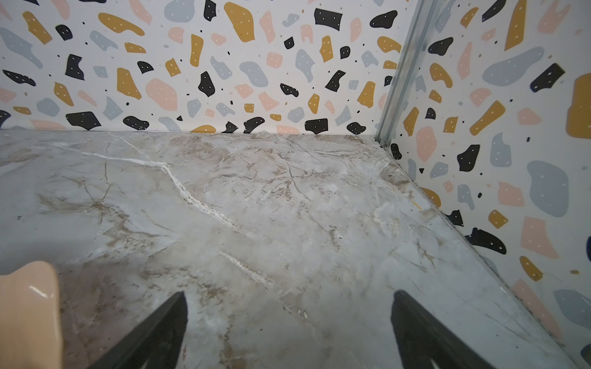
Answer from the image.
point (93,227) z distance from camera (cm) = 23.5
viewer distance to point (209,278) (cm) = 20.4
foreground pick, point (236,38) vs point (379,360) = point (379,360)
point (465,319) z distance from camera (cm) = 19.9
